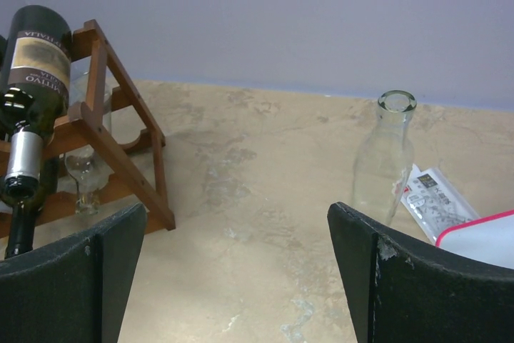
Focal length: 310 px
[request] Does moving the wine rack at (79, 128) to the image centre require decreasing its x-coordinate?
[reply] No.
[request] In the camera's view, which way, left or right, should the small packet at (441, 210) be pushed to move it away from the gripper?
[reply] Right.
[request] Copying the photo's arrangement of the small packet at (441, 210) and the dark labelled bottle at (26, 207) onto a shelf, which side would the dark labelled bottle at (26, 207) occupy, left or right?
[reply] Left.
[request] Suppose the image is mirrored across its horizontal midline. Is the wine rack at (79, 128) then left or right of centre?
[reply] Left.
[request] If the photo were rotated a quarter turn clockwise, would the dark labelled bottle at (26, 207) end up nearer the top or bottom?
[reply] Top.
